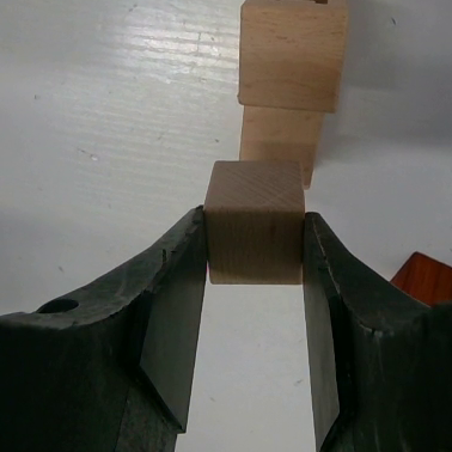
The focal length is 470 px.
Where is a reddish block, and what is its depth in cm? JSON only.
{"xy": [426, 279], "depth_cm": 21.7}
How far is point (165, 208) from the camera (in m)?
0.221
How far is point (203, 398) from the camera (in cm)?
29.3
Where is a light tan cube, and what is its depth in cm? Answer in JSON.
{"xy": [256, 201], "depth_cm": 13.9}
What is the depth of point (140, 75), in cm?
18.9
